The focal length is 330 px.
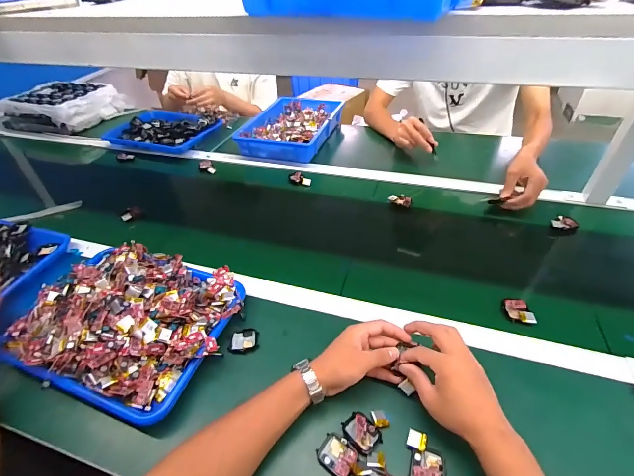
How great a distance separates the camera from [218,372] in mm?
498

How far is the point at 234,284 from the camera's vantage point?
57.6 cm

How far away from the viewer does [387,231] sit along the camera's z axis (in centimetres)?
86.2

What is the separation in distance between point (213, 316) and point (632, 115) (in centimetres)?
82.8

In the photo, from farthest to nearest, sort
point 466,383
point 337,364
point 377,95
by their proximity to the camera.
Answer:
1. point 377,95
2. point 337,364
3. point 466,383

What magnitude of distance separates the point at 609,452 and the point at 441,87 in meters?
0.943

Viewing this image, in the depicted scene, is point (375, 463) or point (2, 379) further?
point (2, 379)

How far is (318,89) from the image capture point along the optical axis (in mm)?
2537

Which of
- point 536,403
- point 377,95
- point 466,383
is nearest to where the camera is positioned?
point 466,383

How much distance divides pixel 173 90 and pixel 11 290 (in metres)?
0.766

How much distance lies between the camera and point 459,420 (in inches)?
14.20

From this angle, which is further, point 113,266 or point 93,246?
point 93,246

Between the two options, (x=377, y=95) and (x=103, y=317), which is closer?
(x=103, y=317)

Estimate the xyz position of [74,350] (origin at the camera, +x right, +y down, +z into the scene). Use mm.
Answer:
(-341, 159, 467)

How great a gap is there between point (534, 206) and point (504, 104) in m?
0.456

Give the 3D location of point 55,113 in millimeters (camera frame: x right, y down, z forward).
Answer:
(-832, -394, 1067)

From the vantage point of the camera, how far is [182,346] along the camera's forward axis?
1.547 feet

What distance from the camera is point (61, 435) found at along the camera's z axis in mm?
479

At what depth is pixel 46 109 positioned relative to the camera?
3.538 feet

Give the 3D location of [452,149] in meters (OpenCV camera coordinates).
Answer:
(0.441, -0.287, 1.098)

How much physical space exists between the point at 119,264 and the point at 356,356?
0.427 metres

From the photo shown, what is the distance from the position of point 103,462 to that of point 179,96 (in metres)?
1.013

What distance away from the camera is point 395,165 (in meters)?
0.977
